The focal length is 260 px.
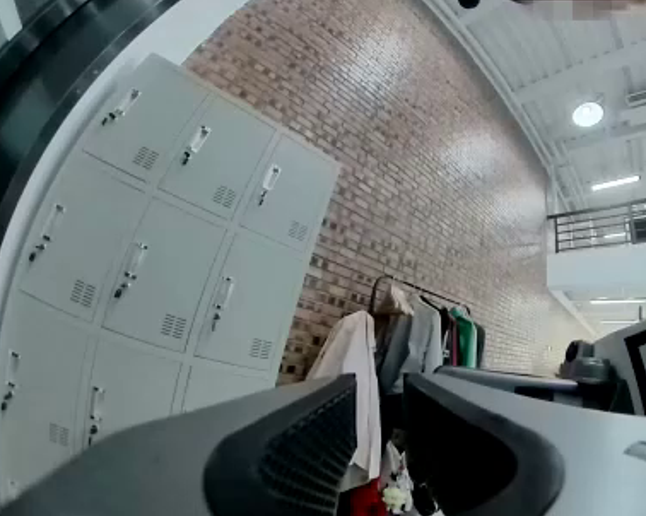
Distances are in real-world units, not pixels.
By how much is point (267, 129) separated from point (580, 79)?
6007 millimetres

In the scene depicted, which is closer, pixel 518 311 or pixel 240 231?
pixel 240 231

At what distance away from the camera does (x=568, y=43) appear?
7.669 feet

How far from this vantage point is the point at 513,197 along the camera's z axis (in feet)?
10.657

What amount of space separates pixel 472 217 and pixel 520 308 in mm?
1795

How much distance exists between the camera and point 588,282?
3.073m

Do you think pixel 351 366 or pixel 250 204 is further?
pixel 351 366

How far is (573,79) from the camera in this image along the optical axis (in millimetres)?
2811

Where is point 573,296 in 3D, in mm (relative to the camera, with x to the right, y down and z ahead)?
(5776, 975, 4233)

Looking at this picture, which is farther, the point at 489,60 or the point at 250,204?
the point at 489,60

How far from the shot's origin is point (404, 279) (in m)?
1.865

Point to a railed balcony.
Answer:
(641, 224)

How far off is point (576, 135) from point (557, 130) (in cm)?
53.6

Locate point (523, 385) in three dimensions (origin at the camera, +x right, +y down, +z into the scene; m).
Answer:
(0.126, 0.087, 0.126)

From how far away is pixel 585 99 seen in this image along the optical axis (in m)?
2.982

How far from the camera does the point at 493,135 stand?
3.112m

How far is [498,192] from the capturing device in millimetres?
2944

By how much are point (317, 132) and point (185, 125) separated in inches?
37.68
